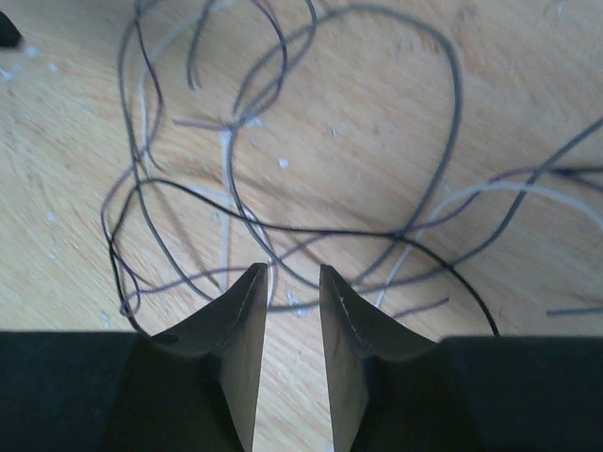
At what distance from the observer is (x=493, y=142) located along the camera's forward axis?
0.623 feet

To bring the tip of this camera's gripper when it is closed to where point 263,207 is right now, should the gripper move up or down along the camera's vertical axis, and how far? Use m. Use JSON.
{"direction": "up", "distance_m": 0.030}

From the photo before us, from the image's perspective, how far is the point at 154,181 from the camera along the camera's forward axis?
0.799ft

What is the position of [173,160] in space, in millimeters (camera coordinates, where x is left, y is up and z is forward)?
(84, 44, 240)

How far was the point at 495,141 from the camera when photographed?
0.19 metres

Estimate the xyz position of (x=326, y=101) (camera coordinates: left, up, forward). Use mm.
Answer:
(-13, 73, 213)

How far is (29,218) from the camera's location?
0.893 feet

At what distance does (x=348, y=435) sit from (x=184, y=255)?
18.6 centimetres

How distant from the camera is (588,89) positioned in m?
0.18

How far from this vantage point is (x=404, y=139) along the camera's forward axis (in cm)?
20.1

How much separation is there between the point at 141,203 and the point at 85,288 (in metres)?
0.08

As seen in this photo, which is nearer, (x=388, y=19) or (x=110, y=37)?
(x=388, y=19)

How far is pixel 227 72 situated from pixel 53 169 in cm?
15.0

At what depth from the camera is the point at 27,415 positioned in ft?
0.10

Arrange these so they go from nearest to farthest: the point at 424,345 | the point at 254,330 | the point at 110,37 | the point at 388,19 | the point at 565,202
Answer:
the point at 424,345 < the point at 254,330 < the point at 565,202 < the point at 388,19 < the point at 110,37

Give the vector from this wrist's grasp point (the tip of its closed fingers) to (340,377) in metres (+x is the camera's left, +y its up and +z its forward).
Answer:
(-0.014, -0.015, -0.067)

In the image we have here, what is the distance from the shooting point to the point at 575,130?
0.18 meters

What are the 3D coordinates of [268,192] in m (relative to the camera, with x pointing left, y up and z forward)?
(0.021, 0.021, 0.223)

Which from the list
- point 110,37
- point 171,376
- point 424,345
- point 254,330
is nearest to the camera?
point 171,376

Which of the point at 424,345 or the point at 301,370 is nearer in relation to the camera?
the point at 424,345

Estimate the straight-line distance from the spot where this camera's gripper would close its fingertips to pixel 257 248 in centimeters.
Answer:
8.0

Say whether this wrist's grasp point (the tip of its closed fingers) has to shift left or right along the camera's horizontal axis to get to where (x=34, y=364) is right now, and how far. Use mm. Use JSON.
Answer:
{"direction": "left", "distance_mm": 18}

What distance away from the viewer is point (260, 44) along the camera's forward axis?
222 mm

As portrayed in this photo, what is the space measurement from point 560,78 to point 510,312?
12.0cm

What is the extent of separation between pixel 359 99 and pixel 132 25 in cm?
16.4

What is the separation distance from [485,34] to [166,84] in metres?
0.19
